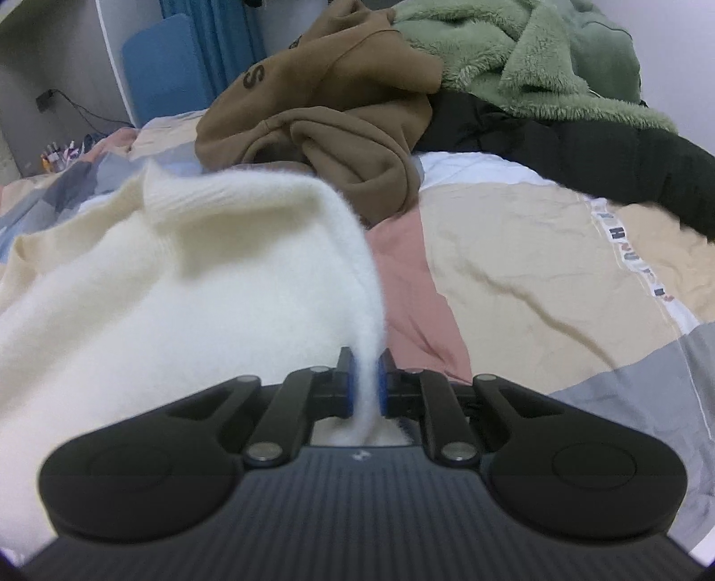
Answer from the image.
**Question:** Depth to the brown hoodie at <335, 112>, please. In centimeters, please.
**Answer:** ~31.7 cm.

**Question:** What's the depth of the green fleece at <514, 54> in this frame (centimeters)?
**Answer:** ~36.9 cm.

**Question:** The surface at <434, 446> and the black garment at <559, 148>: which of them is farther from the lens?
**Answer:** The black garment at <559, 148>.

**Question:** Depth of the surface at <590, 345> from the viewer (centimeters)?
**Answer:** ~19.7 cm.

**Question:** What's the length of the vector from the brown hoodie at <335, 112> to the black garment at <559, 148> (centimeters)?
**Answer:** ~27.1 cm.

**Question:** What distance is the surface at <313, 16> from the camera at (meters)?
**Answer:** ~1.646 m.

